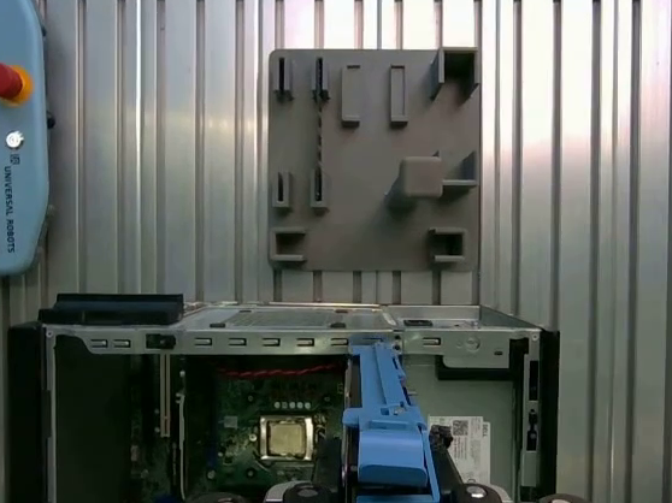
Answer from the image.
Range to point <199, 303>, in cm? Tell me briefly. Answer: Depth: 46.6cm.
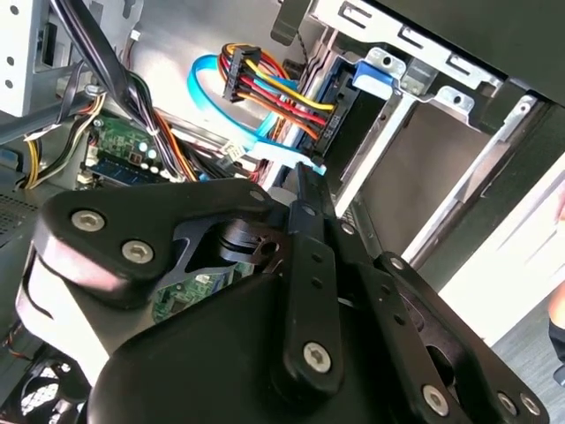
Range to point <139, 30>, in cm? Tell me briefly. Answer: Depth: 28.4cm.
